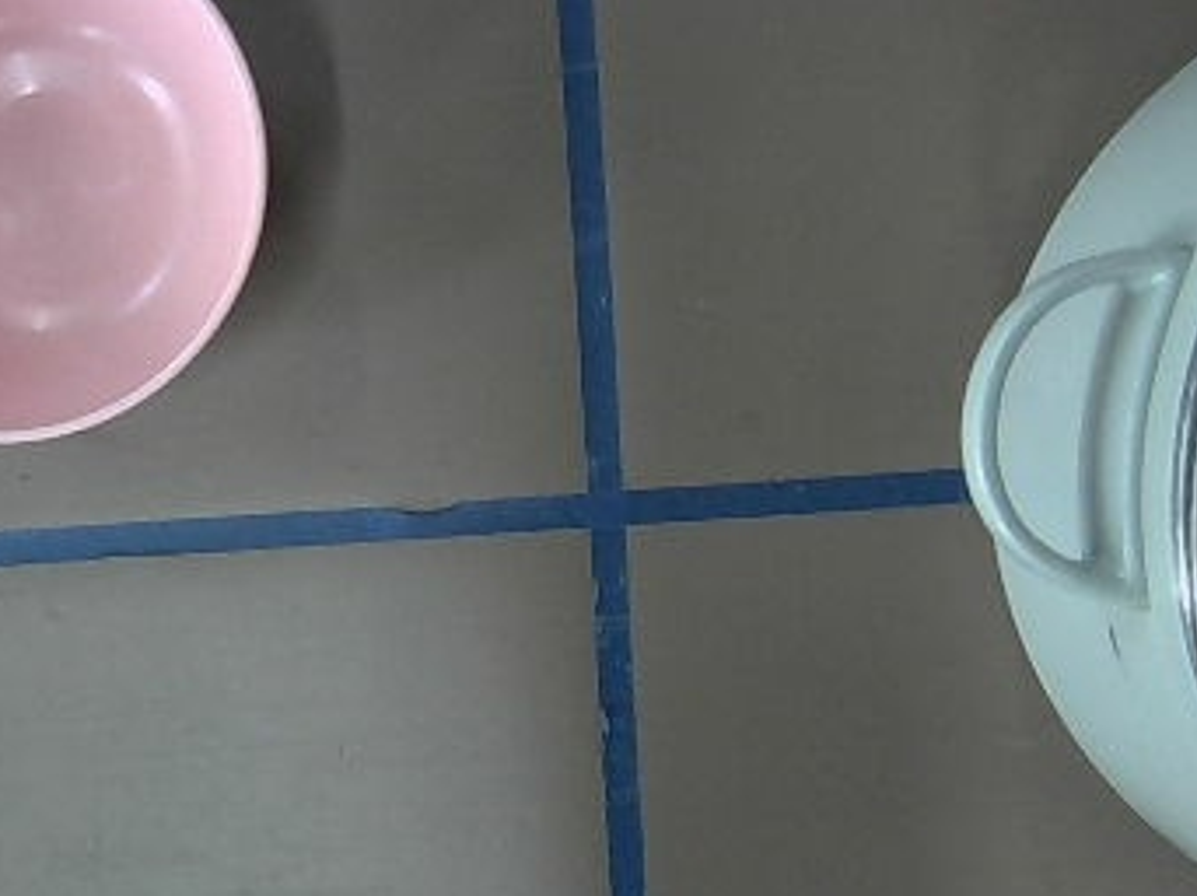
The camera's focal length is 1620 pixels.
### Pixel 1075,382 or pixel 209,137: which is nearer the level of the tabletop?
pixel 209,137

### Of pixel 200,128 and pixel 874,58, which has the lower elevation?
pixel 874,58

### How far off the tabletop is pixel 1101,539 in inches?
4.3

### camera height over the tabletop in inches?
17.8

